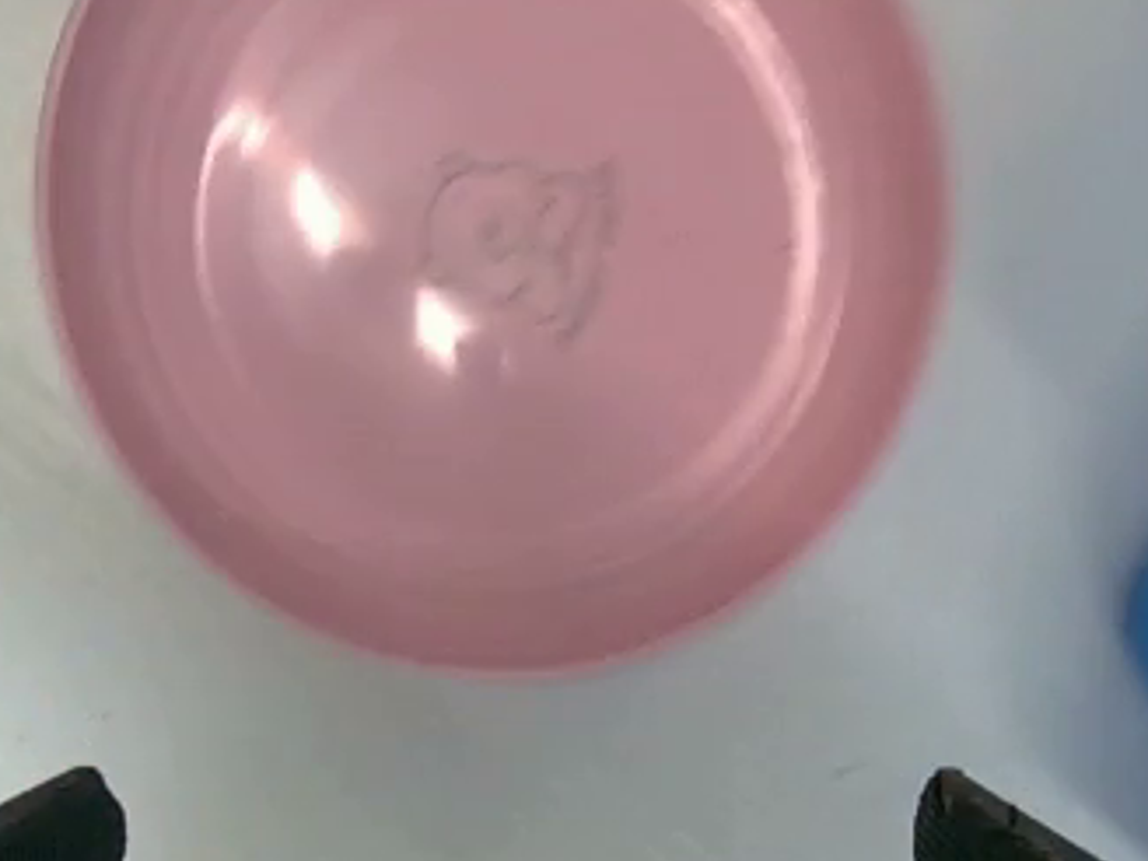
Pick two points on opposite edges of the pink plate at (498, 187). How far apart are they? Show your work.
True size ≈ 21.6 cm
Edges: (40, 227), (943, 227)
Size in the image = 943 − 40 = 903 px
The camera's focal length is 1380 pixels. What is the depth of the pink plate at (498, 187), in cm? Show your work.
Distance from the camera = focal length × true size ÷ size in the image = 1380 × 21.6 ÷ 903 = 33.0 cm
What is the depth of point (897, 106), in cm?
33.4
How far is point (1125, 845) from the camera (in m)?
0.388
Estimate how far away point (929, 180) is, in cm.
33.9
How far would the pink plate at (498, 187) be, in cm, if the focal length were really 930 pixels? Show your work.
Distance from the camera = focal length × true size ÷ size in the image = 930 × 21.6 ÷ 903 = 22.2 cm
